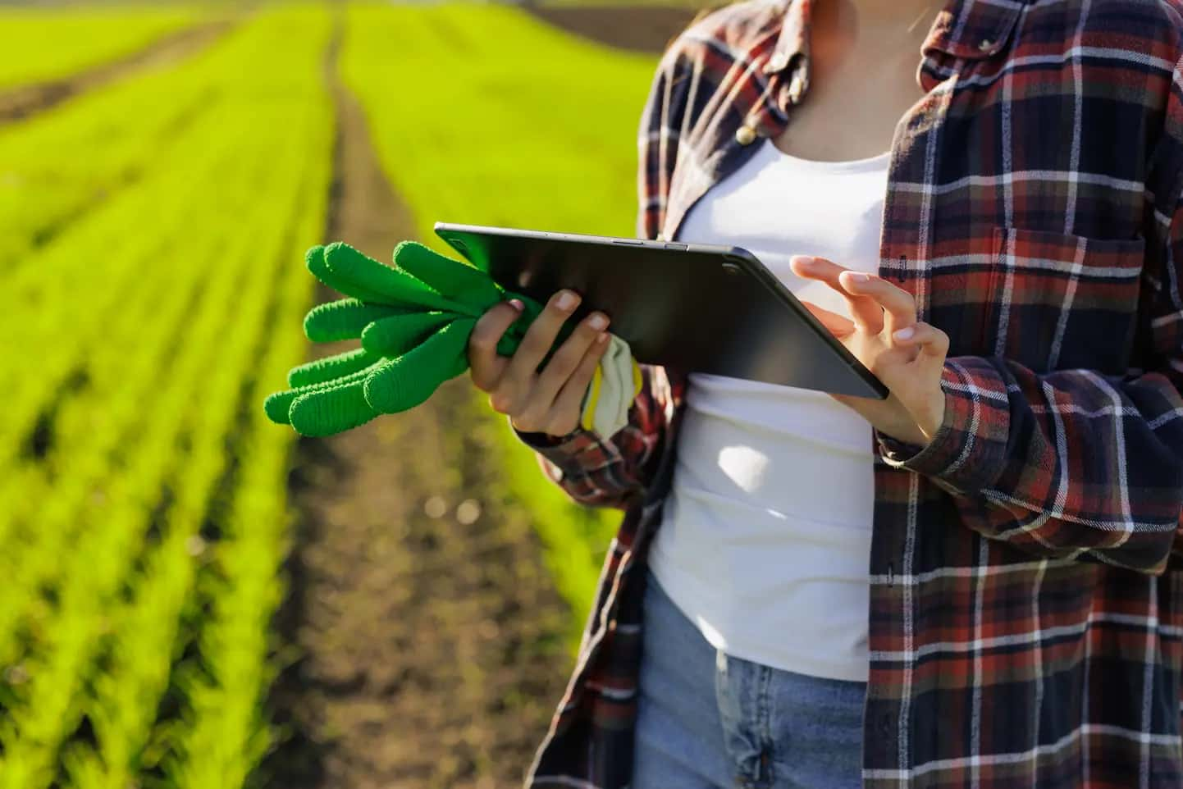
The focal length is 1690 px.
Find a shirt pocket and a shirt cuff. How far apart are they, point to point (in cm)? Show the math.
Shirt pocket: at (1062, 299), depth ≈ 97.3 cm
Shirt cuff: at (960, 432), depth ≈ 93.1 cm
Gap in the image plane ≈ 10.1 cm
Depth gap = 97.3 - 93.1 = 4.2 cm
Straight-line distance = sqrt(gap in the image plane^2 + depth gap^2) = sqrt(10.1^2 + 4.2^2) = 10.9 cm
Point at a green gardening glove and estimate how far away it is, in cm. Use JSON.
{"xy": [390, 336], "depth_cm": 96.8}
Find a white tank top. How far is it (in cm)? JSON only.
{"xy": [778, 443], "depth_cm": 103.3}
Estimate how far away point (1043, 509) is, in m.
0.954
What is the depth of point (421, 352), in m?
0.967
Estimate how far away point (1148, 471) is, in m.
0.958
